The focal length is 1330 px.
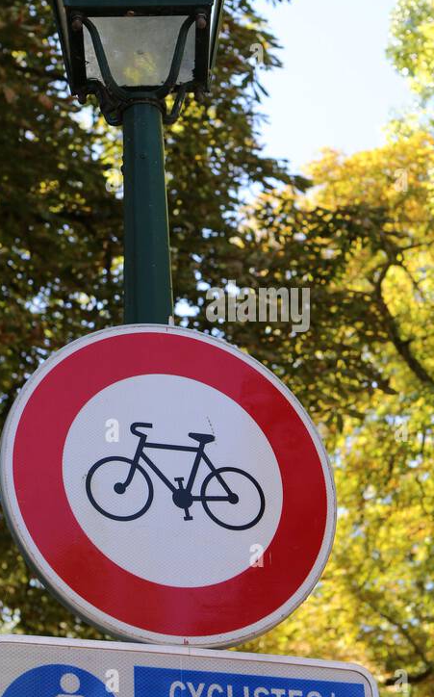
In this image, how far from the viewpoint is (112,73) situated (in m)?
3.33

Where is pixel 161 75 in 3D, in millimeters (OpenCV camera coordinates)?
(-140, -685, 3349)

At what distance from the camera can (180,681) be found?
87.6 inches

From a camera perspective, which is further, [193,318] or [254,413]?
[193,318]

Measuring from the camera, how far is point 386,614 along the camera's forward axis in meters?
18.0

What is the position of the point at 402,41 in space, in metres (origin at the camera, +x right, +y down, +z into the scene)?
(2.97, -4.91, 21.23)

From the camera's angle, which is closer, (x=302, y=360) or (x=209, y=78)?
(x=209, y=78)

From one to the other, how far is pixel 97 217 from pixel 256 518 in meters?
8.55

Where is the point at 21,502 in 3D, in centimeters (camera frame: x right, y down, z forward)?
(-34, 27, 234)

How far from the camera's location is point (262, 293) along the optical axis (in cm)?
1072

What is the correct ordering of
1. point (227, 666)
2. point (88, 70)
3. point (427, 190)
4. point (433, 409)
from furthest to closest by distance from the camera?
point (427, 190) > point (433, 409) > point (88, 70) > point (227, 666)

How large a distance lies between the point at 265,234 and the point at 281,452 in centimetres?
880

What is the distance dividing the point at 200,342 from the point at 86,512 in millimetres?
471

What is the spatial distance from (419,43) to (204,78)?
1651 centimetres

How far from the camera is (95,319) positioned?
10.5 m

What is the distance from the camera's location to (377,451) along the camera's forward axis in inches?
723

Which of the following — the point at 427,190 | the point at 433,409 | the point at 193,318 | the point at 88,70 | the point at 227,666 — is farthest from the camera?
the point at 427,190

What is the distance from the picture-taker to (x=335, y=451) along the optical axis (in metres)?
18.7

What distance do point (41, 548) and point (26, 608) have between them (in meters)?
9.53

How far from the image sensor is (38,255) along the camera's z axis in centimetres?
1051

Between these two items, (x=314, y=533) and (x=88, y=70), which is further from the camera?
(x=88, y=70)

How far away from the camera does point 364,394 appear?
11512mm

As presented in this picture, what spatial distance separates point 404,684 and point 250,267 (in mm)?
6723
